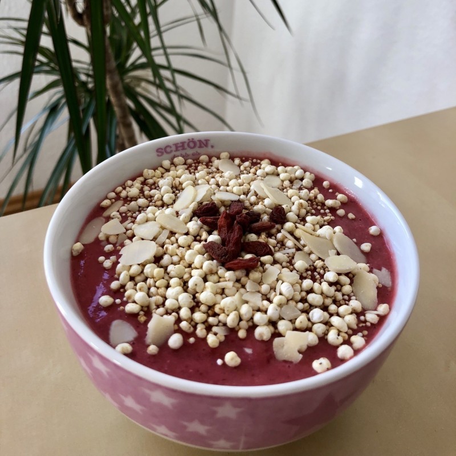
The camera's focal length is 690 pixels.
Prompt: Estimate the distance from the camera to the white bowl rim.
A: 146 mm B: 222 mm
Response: B: 222 mm

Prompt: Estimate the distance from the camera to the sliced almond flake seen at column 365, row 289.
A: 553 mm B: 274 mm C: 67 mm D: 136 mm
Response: B: 274 mm

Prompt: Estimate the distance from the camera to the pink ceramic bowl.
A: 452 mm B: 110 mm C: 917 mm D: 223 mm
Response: D: 223 mm

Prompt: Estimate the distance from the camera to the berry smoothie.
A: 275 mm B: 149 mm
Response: A: 275 mm

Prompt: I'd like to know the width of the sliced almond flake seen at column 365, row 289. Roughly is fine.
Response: 9 mm.

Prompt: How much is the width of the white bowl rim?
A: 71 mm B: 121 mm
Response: B: 121 mm

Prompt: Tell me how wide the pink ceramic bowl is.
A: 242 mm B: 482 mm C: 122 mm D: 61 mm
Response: C: 122 mm

